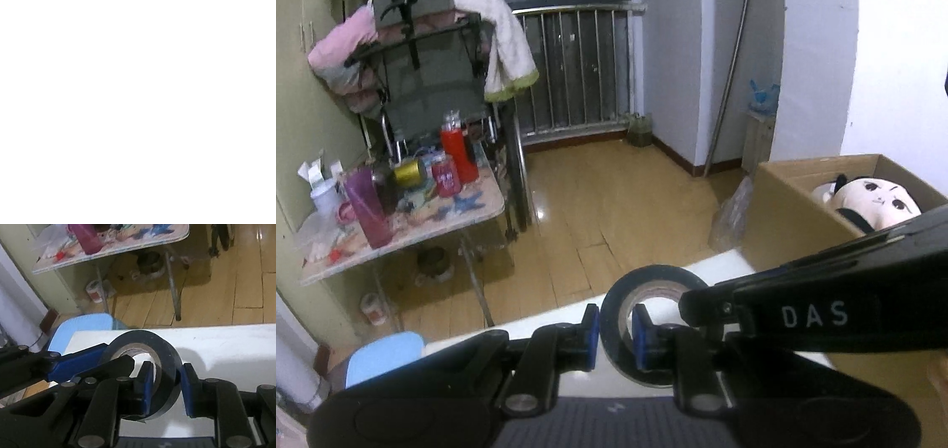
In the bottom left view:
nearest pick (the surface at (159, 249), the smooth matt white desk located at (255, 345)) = the smooth matt white desk located at (255, 345)
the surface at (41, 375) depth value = 19 cm
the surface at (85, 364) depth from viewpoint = 18 cm
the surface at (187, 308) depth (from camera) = 114 cm
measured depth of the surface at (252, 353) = 27 cm
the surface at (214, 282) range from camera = 117 cm
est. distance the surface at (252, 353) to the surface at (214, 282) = 98 cm
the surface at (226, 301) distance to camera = 107 cm
